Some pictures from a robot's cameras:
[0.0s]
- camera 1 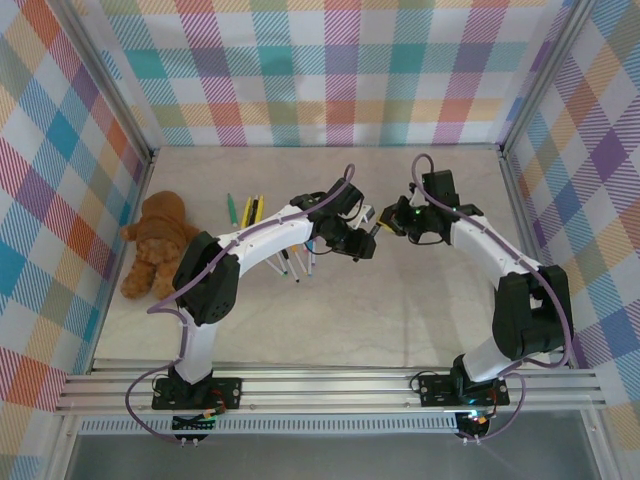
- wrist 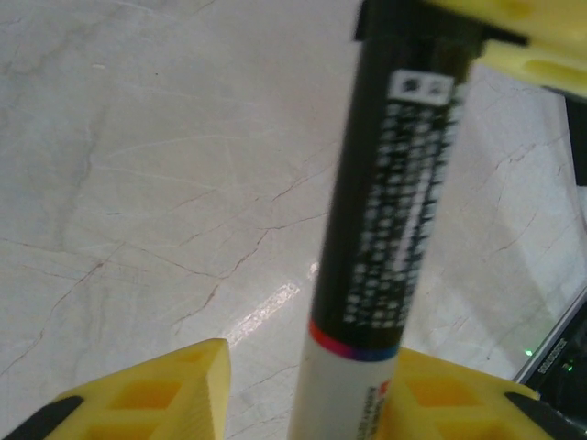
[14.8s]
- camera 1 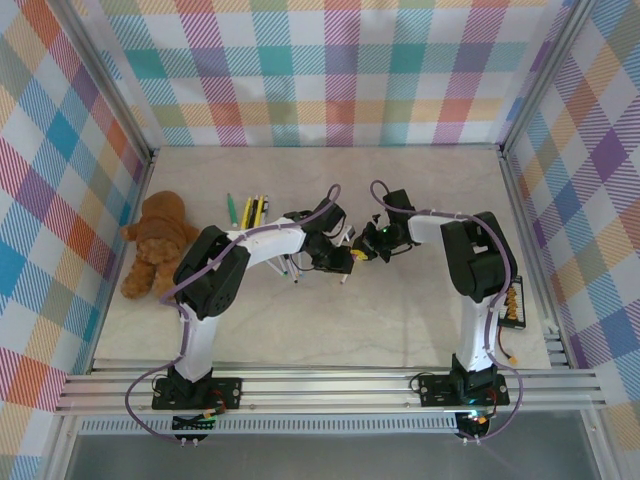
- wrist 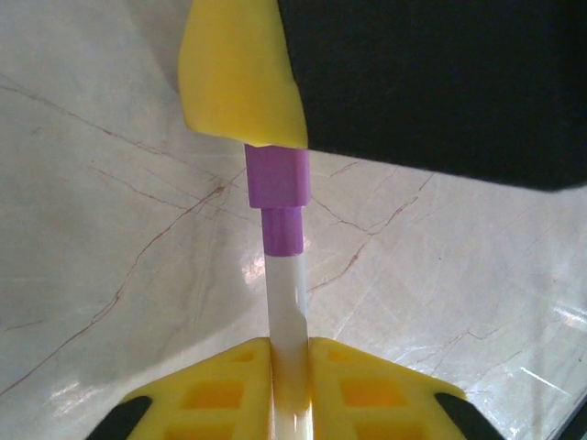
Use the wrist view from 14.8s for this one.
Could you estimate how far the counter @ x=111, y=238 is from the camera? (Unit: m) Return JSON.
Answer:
{"value_m": 0.082}
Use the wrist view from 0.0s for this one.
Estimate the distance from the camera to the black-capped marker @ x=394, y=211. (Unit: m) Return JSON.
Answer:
{"value_m": 0.050}
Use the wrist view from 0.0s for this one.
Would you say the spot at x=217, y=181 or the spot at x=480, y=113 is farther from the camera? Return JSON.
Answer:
{"value": "spot at x=480, y=113"}
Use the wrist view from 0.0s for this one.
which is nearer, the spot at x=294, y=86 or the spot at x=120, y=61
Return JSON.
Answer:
{"value": "spot at x=120, y=61"}
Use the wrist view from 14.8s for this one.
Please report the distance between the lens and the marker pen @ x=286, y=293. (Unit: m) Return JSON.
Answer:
{"value_m": 0.083}
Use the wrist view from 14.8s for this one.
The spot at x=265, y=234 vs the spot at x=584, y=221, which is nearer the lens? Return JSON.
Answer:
{"value": "spot at x=265, y=234"}
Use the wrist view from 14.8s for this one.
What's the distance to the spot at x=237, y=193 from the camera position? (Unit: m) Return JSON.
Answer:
{"value_m": 0.095}
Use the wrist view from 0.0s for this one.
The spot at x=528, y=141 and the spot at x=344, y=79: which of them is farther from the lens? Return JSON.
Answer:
{"value": "spot at x=528, y=141"}
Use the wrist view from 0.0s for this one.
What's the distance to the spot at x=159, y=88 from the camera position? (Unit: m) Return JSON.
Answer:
{"value_m": 0.163}
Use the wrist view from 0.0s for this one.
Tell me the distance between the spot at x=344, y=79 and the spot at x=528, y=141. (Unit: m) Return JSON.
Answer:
{"value_m": 0.190}
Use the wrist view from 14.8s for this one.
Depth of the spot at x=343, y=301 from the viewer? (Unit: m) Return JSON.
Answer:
{"value_m": 0.124}
